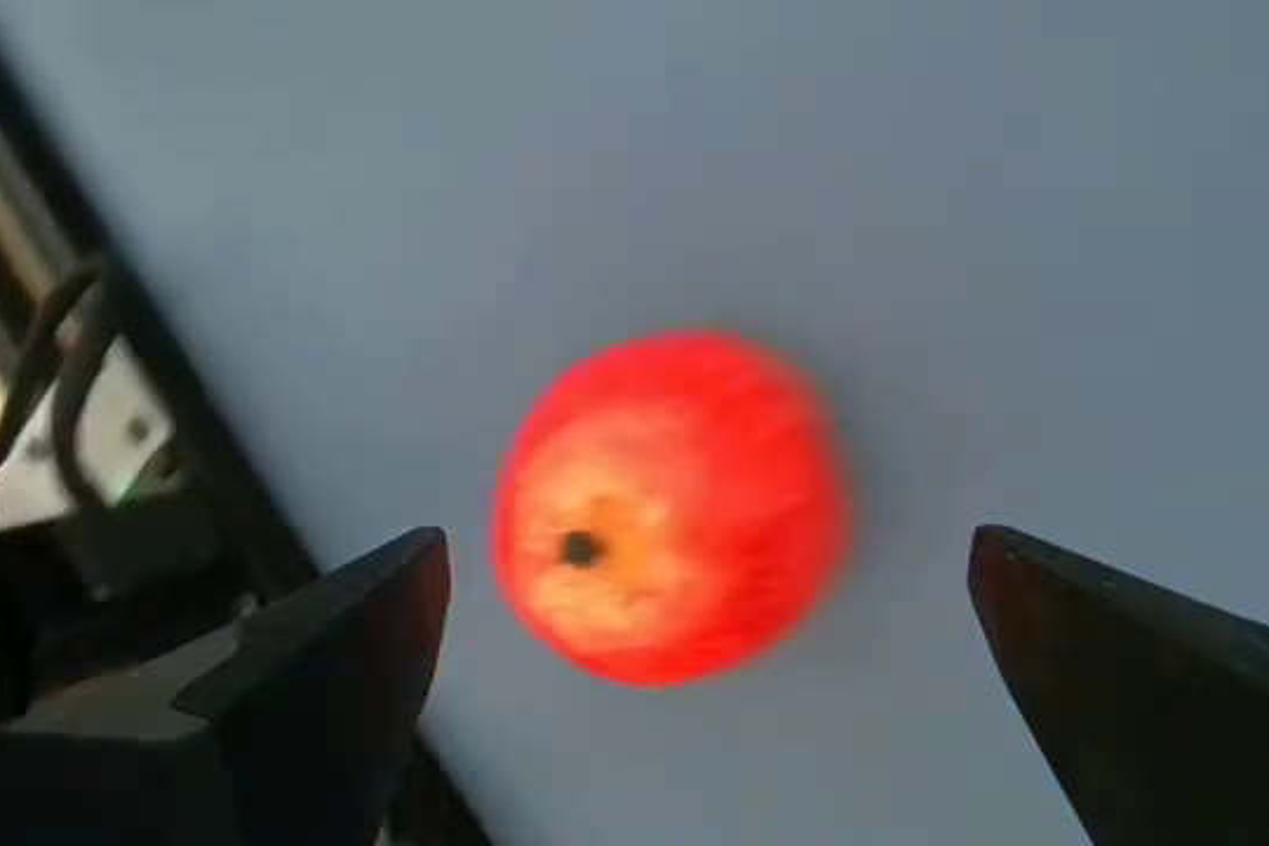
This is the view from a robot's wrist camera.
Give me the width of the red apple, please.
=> around 0.077 m
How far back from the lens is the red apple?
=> around 0.150 m
